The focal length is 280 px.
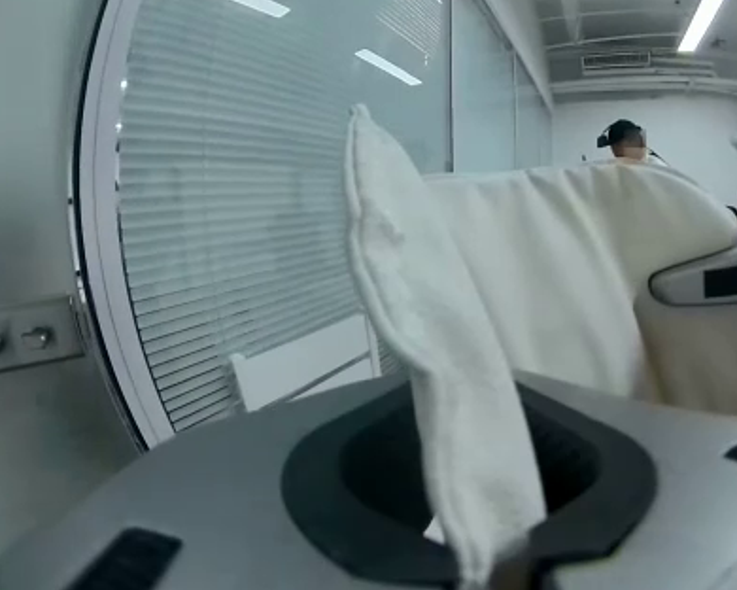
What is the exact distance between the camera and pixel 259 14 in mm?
444

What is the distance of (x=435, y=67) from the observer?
865 millimetres

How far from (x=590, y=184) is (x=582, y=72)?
4.265 meters

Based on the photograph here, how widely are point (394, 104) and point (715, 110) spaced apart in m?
4.742

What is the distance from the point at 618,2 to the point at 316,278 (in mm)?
3924

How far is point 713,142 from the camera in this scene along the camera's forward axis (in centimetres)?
157.2

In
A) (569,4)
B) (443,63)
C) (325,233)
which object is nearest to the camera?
(325,233)

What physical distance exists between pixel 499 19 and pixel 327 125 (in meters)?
1.690

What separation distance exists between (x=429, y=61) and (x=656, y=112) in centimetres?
400.9

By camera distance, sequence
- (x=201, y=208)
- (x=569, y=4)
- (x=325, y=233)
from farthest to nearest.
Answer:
(x=569, y=4) → (x=325, y=233) → (x=201, y=208)

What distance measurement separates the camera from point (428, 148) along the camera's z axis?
3.098 ft

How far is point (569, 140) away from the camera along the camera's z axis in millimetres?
2893

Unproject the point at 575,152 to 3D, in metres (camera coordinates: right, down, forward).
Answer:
(2.797, -1.922, 2.887)

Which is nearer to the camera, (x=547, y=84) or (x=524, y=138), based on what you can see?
(x=524, y=138)

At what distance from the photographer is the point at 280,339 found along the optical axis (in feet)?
2.303

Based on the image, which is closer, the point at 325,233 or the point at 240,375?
the point at 240,375

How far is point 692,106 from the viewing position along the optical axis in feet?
5.265

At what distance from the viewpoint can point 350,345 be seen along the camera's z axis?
77.1 centimetres

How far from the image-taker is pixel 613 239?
14.5 cm

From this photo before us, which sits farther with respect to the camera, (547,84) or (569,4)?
(547,84)

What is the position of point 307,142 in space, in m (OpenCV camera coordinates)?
(-0.161, -0.346, 0.629)

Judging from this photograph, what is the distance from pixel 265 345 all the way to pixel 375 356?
0.991 feet

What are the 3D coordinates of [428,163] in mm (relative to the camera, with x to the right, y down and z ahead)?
(203, -482, 961)
